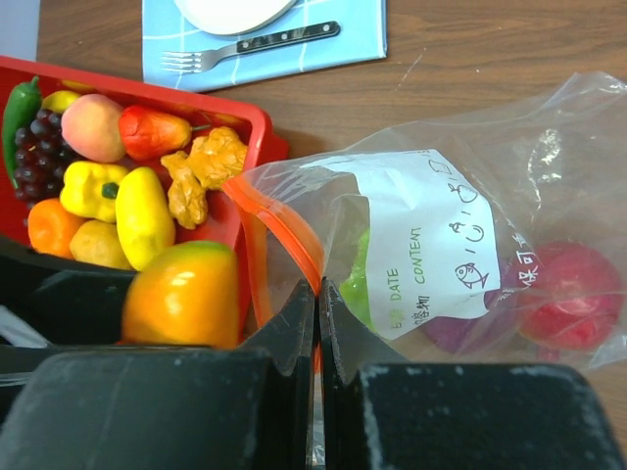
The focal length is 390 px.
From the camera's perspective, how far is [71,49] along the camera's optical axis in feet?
1.785

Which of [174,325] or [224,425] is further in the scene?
[174,325]

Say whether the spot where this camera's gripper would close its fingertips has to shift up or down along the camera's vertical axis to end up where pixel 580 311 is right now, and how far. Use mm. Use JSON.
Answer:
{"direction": "down", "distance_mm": 31}

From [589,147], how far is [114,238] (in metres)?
0.483

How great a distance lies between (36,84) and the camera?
1.537ft

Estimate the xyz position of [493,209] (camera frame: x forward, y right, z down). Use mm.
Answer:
(308, 138, -26)

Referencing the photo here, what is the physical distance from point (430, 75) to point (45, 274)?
1.073ft

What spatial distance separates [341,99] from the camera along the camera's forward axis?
14.96 inches

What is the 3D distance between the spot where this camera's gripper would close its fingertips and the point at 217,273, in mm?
54

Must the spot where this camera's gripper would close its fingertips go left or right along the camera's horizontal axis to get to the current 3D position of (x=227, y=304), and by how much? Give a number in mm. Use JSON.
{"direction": "left", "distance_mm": 43}

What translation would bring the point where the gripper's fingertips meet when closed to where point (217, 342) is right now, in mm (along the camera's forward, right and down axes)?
(26, -46, 28)

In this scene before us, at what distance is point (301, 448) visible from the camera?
0.066 meters

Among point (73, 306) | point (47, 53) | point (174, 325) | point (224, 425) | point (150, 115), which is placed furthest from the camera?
point (47, 53)

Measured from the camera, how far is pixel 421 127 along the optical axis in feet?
1.138

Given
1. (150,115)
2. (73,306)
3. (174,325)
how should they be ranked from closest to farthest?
1. (174,325)
2. (73,306)
3. (150,115)

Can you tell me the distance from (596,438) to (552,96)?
34.9cm

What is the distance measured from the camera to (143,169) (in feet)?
1.444

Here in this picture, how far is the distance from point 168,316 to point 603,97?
0.343m

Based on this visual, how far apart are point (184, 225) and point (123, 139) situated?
0.115 metres

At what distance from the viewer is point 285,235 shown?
0.418 feet

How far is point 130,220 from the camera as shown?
1.392 ft

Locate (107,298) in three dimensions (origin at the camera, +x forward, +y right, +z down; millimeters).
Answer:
(202, -113, 30)

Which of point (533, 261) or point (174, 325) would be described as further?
point (533, 261)

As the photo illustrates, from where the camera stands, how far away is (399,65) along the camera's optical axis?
0.356 meters

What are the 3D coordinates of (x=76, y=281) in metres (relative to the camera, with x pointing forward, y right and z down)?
(0.191, -0.123, 0.020)

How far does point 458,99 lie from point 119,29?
45.0 centimetres

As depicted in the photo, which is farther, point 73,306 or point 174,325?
point 73,306
